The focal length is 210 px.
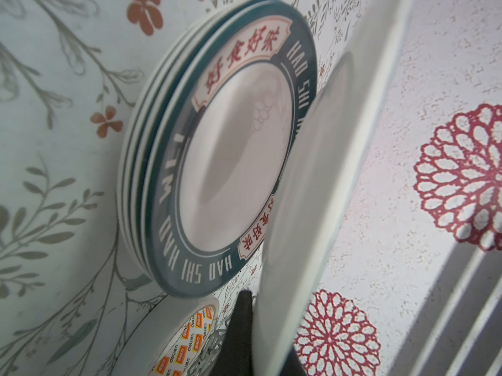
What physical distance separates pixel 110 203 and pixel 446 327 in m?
0.484

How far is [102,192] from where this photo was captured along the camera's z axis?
0.100 meters

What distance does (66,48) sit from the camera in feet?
0.235

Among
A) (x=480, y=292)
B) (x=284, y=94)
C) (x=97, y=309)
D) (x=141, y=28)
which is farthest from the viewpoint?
(x=480, y=292)

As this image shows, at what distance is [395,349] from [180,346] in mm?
365

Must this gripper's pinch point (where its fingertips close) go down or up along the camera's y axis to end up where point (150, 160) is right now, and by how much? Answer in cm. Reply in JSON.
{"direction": "up", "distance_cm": 5.7}

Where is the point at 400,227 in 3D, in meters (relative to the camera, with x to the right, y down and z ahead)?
(0.260, 0.065, 0.358)

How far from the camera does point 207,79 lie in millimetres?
85

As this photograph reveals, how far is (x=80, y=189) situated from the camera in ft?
0.303

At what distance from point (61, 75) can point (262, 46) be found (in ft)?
0.284

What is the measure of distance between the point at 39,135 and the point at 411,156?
446mm

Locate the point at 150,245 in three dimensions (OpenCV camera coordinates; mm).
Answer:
(-42, 22, 92)

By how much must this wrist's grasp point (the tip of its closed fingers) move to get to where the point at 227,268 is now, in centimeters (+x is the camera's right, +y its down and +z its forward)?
(-2.2, 1.4, 8.3)

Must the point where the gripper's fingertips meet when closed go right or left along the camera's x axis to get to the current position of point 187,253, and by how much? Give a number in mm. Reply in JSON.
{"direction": "left", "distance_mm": 41}

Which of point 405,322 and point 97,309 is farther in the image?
point 405,322

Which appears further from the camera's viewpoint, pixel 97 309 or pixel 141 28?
pixel 97 309

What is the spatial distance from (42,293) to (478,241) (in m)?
0.492

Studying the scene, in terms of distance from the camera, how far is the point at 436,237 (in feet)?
1.101

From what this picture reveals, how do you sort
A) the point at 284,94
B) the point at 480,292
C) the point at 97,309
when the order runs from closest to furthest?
the point at 97,309 → the point at 284,94 → the point at 480,292

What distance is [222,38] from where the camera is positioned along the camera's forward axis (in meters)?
0.080

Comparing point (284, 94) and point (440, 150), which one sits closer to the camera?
point (284, 94)

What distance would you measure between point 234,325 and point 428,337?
438 mm

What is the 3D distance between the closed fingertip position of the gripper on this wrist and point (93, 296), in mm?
91

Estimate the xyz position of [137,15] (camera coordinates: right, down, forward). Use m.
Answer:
(-0.045, -0.065, 0.084)

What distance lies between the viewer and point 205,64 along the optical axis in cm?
7.6

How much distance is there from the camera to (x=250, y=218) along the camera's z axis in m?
0.204

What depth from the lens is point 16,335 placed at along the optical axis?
0.310 feet
